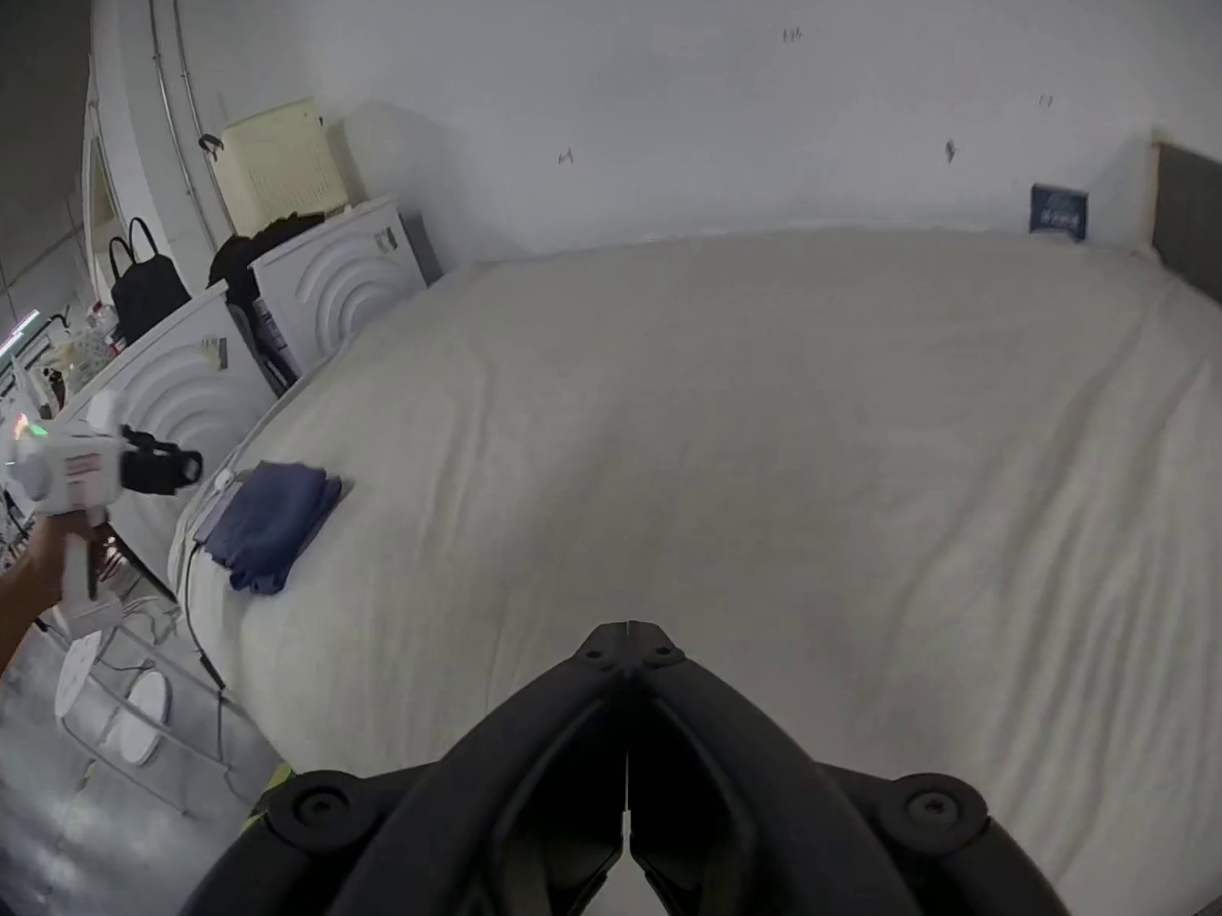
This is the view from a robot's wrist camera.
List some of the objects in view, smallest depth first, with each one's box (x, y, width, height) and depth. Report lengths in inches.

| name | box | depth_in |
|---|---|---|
| blue folded cloth | [206, 462, 136, 133] | 17.0 |
| white washing machine | [249, 196, 176, 181] | 39.5 |

